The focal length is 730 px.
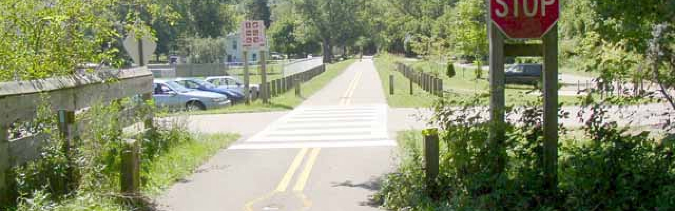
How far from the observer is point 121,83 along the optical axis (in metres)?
10.2

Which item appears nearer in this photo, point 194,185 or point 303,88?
point 194,185

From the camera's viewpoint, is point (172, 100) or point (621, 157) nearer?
point (621, 157)

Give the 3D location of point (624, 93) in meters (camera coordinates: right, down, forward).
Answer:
(2.61, -0.11, 6.68)

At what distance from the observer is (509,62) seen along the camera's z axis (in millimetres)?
45188

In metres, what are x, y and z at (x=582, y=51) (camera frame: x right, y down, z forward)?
(4.23, -0.93, 12.66)

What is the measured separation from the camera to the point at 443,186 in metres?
7.07

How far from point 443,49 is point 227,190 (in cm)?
4155

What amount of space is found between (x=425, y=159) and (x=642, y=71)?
2218mm

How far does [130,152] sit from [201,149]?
496cm

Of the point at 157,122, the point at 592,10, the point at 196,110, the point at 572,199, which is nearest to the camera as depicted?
the point at 572,199

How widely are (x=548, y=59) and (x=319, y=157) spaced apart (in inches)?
218

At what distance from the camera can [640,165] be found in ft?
19.1

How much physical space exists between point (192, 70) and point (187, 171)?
192ft

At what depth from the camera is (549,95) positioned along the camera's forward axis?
22.0 feet

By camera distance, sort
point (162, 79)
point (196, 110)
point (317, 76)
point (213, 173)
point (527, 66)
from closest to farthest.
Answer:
point (213, 173)
point (196, 110)
point (162, 79)
point (527, 66)
point (317, 76)

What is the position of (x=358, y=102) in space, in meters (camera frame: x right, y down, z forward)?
(0.75, -0.12, 26.34)

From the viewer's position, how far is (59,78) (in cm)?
789

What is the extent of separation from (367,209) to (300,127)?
32.1ft

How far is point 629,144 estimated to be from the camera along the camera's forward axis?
5.98 meters

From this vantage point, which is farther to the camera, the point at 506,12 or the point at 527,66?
the point at 527,66

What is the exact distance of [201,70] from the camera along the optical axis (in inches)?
2628

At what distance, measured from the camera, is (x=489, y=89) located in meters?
7.23
